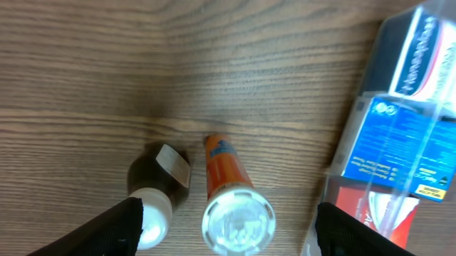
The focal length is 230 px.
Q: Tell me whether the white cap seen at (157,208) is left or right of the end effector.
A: Left, judging by the image.
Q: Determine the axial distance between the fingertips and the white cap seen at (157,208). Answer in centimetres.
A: 2.6 centimetres more.
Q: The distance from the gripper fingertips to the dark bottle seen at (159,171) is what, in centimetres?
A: Around 8.6 centimetres, I'd say.
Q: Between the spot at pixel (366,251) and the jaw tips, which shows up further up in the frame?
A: In the frame, the jaw tips appear further up.
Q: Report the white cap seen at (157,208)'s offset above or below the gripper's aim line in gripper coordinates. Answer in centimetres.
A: In the end effector's frame, the vertical correction needed to align with the white cap seen at (157,208) is 2.5 centimetres down.
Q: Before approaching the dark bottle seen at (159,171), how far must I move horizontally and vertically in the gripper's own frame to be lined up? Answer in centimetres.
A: Shift 4.9 centimetres to the left and 2.9 centimetres down.
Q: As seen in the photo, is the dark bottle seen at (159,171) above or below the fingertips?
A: The dark bottle seen at (159,171) appears above the fingertips in the photo.
